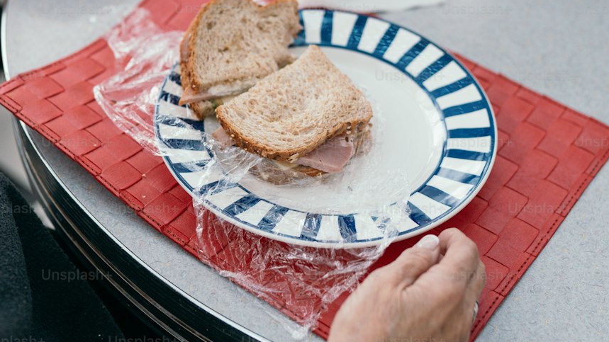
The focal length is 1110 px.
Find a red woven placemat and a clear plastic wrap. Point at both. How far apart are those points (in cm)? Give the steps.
Red woven placemat: at (166, 205), depth: about 79.6 cm
Clear plastic wrap: at (233, 166), depth: about 79.9 cm
Difference across the image: about 5.6 cm
Depth difference = 79.9 - 79.6 = 0.3 cm
Total distance = sqrt(difference across the image^2 + depth difference^2) = sqrt(5.6^2 + 0.3^2) = 5.6 cm
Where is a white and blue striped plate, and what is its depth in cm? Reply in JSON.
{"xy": [382, 176], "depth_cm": 80.4}
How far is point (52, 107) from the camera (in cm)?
85.1
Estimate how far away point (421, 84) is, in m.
0.859
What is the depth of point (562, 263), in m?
0.789
